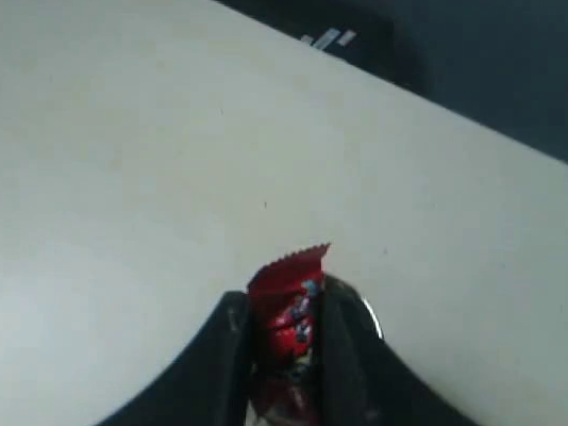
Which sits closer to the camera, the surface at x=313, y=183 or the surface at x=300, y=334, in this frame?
the surface at x=300, y=334
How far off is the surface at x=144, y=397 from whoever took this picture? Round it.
approximately 8 centimetres
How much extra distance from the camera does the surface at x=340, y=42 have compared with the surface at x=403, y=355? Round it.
approximately 45 centimetres
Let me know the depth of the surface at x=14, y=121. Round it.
approximately 42 centimetres
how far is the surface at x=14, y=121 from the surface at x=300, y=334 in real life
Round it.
approximately 39 centimetres
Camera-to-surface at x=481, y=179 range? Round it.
approximately 36 centimetres
